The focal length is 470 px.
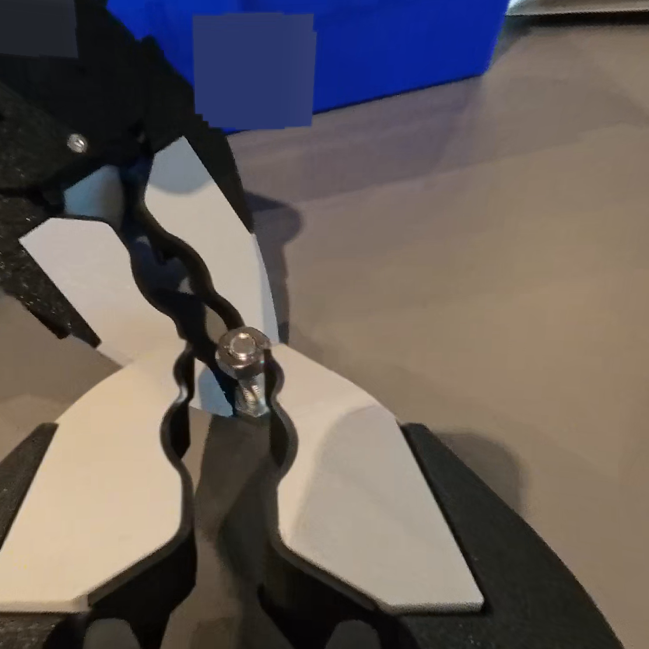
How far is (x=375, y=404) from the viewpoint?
10.2 centimetres

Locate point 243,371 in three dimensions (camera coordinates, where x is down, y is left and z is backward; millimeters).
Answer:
(16, 27, -150)

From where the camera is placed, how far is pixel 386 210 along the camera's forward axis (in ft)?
0.825

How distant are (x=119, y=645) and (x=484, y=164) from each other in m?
0.269

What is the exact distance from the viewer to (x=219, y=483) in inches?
6.31

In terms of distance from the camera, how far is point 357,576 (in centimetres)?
6.3

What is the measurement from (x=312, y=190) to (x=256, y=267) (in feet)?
0.352

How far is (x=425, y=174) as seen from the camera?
0.877ft

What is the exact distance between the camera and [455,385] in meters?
0.185

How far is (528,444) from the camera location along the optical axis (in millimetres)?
169

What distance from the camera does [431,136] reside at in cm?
29.0

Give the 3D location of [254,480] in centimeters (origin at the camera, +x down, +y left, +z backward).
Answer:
(5.7, 2.6, -16.1)

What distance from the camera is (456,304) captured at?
0.688 ft

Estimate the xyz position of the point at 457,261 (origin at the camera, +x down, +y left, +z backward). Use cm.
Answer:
(-2.5, -5.5, -22.6)
